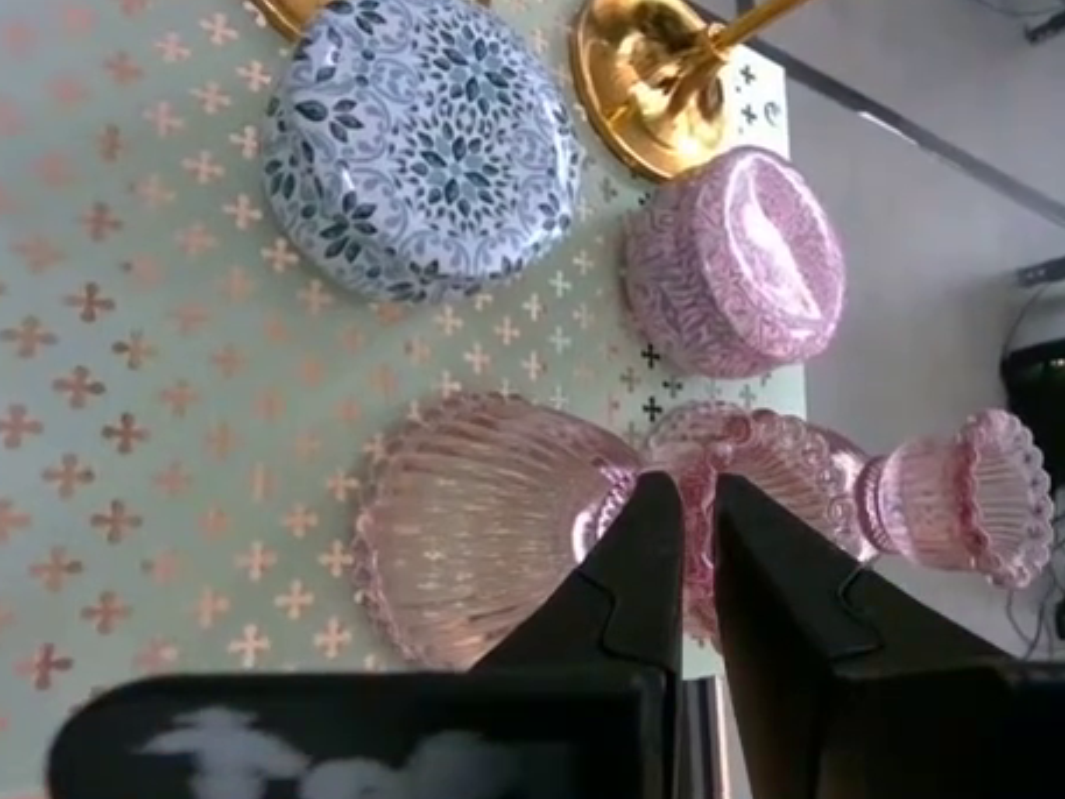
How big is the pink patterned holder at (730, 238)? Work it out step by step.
Real size: about 6.4 cm
Edges: (634, 322), (828, 225)
Size in the image = sqrt((828 - 634)^2 + (322 - 225)^2) = 217 px
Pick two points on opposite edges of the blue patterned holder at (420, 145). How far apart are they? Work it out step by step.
Real size: about 6.3 cm
Edges: (270, 134), (581, 153)
Size in the image = sqrt((581 - 270)^2 + (153 - 134)^2) = 312 px
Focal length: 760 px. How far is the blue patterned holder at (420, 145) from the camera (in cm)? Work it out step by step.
Depth = focal length * real size / size in the image = 760 * 6.3 / 312 = 15.3 cm
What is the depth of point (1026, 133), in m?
2.99
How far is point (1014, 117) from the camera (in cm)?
293.7
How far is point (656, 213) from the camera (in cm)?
20.7
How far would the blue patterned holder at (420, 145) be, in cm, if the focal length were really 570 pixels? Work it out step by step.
Depth = focal length * real size / size in the image = 570 * 6.3 / 312 = 11.5 cm
